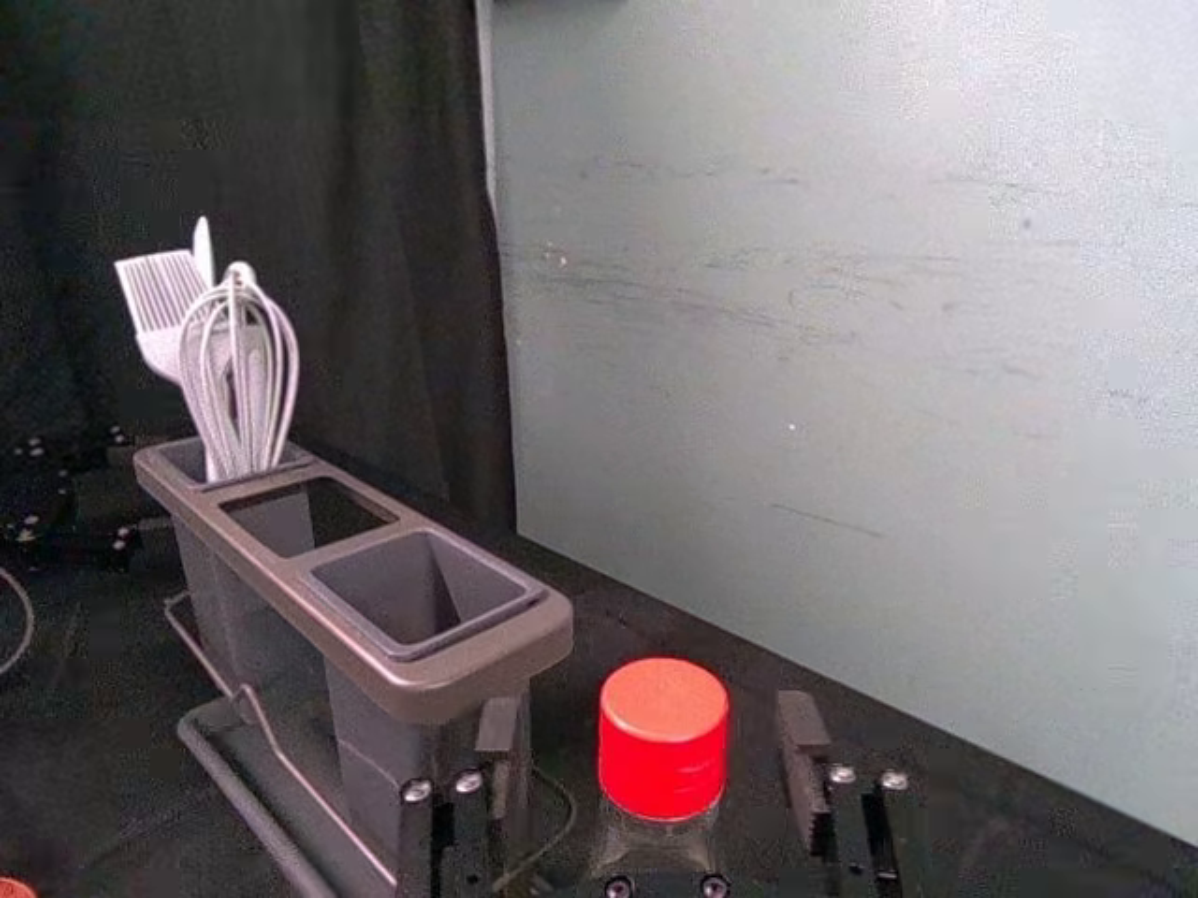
| the red cap real width | 2.9 cm |
| measured depth of the red cap | 15.3 cm |
